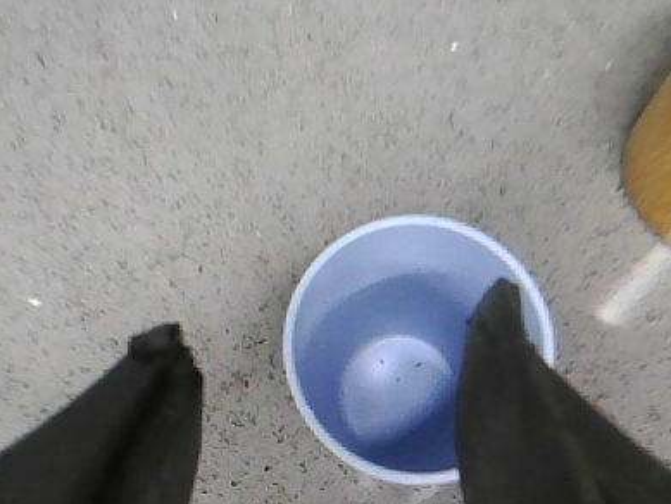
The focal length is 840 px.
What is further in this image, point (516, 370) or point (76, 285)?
point (76, 285)

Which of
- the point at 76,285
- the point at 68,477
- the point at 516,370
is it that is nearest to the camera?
the point at 68,477

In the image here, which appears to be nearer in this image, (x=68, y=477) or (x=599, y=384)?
(x=68, y=477)

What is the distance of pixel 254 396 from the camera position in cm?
34.8

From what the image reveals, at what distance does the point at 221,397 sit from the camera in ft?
1.142

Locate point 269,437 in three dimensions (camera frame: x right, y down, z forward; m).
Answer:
(-0.026, 0.073, 0.342)

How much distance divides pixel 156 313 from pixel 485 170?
0.514 ft

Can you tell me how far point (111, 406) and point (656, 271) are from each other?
30.9cm

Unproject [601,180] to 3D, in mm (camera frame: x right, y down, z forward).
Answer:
(118, -32, 373)

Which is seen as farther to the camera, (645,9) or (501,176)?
(645,9)

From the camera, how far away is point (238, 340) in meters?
0.355

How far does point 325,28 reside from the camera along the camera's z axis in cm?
40.1

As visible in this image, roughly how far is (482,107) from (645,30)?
0.089 meters

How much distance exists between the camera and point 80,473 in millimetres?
81

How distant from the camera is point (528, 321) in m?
0.252

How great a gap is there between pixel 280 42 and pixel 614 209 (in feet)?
0.565

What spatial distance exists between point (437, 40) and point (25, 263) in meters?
0.213

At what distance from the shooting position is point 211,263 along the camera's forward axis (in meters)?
0.366

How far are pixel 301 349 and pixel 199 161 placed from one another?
0.151m

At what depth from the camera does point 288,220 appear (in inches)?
14.62

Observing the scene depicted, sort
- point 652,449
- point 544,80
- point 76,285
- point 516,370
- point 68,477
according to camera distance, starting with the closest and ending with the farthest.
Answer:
point 68,477 → point 516,370 → point 652,449 → point 76,285 → point 544,80

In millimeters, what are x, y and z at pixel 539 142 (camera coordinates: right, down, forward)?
(92, -50, 379)

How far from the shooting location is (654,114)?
1.097 ft
